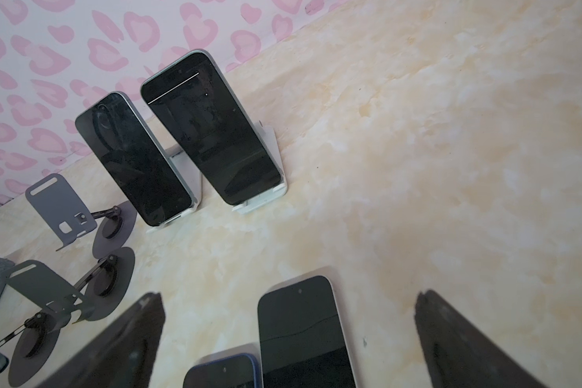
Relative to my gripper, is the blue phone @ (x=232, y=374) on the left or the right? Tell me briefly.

The answer is left.

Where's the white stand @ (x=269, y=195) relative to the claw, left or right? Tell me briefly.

Left for the white stand @ (x=269, y=195).

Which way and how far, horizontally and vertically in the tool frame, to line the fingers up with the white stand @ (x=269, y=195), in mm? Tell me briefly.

Move 20mm left and 77mm down.

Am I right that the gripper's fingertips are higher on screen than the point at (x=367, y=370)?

Yes.

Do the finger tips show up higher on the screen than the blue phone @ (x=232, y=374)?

Yes.

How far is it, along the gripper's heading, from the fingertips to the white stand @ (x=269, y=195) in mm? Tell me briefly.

About 179mm.

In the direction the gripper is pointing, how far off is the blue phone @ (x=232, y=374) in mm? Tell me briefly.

About 54mm along the axis.

